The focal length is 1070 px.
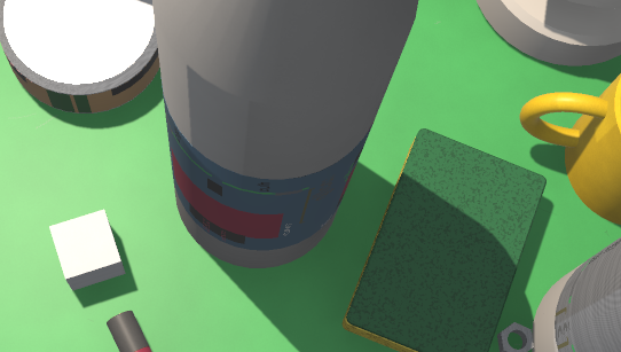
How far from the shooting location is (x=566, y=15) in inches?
22.89

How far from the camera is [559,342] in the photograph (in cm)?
51.6

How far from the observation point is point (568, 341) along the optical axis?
504 millimetres

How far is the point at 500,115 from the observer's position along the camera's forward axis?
599 mm

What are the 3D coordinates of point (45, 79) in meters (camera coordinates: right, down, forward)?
(-0.134, -0.049, 0.545)

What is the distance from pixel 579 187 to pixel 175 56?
1.001ft

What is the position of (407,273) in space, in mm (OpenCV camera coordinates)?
(49, 49, 541)

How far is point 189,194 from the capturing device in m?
0.49

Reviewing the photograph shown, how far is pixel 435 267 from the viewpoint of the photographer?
54.3 cm

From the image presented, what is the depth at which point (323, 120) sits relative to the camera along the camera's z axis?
0.36 metres

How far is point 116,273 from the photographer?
54.6 cm

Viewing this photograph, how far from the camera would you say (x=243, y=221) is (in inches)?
18.73

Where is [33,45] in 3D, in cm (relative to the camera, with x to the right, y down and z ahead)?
(-14.1, -6.6, 55.0)

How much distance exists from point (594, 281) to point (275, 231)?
0.14 meters
